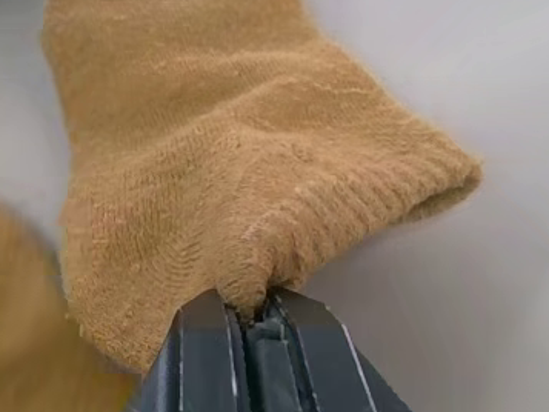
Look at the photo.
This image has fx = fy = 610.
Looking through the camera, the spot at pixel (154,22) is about 16.0 cm away.
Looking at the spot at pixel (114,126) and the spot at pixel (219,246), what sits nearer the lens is the spot at pixel (219,246).
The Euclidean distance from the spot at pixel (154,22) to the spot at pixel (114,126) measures 3.4 cm.
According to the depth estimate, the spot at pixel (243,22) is 16.4 cm from the camera.
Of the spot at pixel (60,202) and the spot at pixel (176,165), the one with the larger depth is the spot at pixel (60,202).
